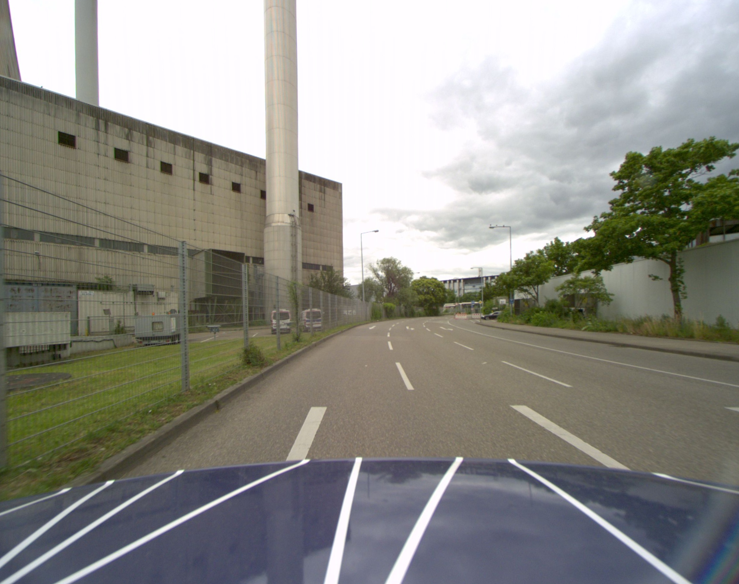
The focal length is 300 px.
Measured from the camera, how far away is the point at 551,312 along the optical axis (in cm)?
2818

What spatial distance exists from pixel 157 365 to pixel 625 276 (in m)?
28.1

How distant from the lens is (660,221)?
14666mm

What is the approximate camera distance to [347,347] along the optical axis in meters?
13.2

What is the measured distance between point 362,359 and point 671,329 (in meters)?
14.7

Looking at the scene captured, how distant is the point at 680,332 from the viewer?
539 inches

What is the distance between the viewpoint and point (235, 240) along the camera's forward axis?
48.8 metres

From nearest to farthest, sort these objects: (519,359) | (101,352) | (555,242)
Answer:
(101,352) < (519,359) < (555,242)

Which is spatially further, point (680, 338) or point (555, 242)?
point (555, 242)

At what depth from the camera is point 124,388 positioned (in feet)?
22.8

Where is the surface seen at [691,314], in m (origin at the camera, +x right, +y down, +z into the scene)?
(17.16, 1.23, 16.50)

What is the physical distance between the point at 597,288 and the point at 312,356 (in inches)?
895

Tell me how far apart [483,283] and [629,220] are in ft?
177

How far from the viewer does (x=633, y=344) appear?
508 inches

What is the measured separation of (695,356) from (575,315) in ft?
45.5

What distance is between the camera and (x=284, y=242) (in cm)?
4645

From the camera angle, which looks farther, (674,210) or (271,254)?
(271,254)

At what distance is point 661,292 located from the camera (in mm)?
18413

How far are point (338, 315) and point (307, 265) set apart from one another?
38.8 m

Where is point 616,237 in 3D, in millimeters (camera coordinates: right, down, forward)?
(11763, -2565, 14819)

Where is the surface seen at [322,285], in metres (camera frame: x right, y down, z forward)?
(-7.97, -1.01, 49.83)

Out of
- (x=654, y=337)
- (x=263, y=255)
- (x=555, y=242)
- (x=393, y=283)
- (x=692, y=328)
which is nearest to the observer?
(x=692, y=328)
